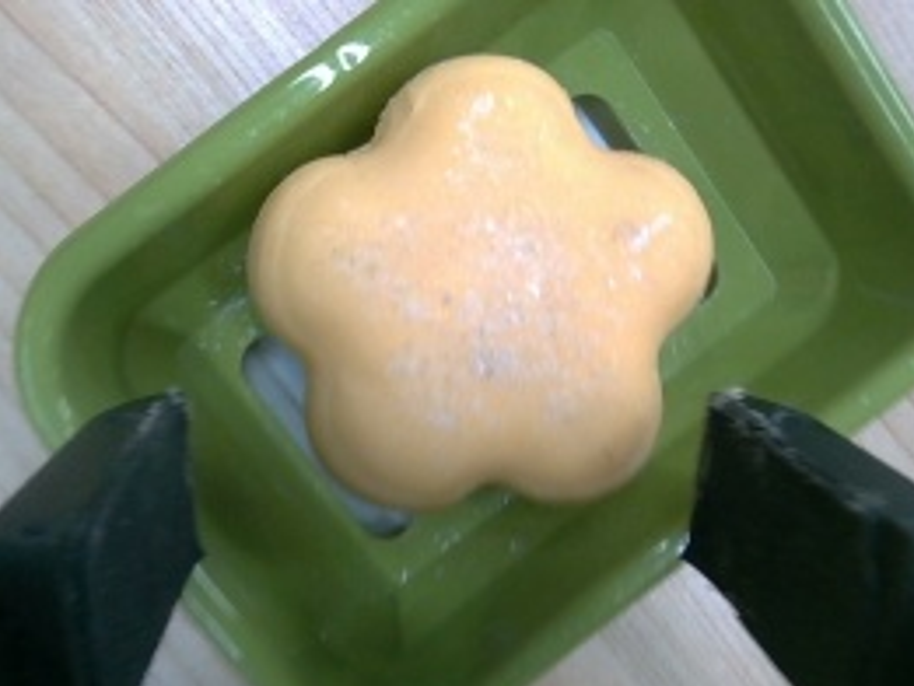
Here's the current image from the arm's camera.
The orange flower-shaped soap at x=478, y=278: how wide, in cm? I'd say 4.8 centimeters.
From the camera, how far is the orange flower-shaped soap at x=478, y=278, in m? Approximately 0.079 meters.
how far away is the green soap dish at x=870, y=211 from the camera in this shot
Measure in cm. I'd say 11.3 centimeters.
